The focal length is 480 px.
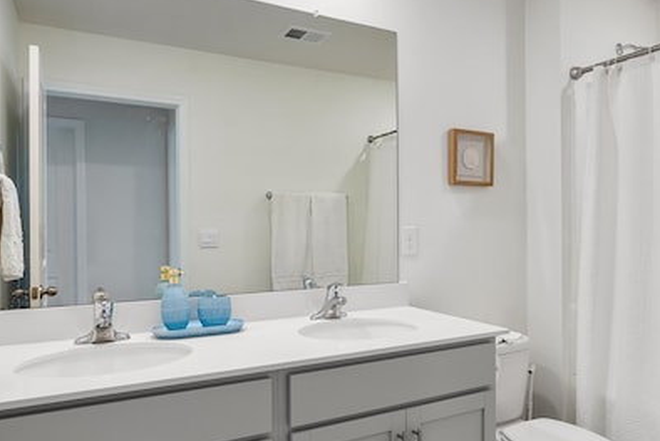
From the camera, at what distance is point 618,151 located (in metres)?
2.11

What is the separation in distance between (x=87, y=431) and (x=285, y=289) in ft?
3.00

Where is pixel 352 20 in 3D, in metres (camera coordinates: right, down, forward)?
(0.10, -0.82, 2.00)

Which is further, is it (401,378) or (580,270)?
(580,270)

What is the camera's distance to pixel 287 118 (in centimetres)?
188

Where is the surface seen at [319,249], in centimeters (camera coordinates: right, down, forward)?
(-4, 12, 193)

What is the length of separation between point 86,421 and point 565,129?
2.27 meters

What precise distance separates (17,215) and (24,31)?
618mm

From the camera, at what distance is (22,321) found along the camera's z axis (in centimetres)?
143

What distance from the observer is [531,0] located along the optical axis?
7.97ft

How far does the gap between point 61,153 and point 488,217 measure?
1.80 m

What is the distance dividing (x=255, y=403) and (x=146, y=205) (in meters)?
0.80

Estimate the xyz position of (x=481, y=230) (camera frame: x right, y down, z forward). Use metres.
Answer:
(0.73, 0.05, 2.28)

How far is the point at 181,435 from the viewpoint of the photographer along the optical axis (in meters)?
1.10

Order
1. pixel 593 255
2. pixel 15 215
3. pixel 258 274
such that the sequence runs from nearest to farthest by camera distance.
pixel 15 215 → pixel 258 274 → pixel 593 255

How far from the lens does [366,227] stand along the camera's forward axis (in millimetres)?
2016

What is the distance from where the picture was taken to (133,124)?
163cm

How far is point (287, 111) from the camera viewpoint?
188cm

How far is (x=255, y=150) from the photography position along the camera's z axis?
5.97ft

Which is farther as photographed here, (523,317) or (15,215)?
(523,317)

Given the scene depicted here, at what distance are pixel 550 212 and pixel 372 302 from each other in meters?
1.04

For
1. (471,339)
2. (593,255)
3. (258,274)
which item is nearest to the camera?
(471,339)

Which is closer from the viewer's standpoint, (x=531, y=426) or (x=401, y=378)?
(x=401, y=378)
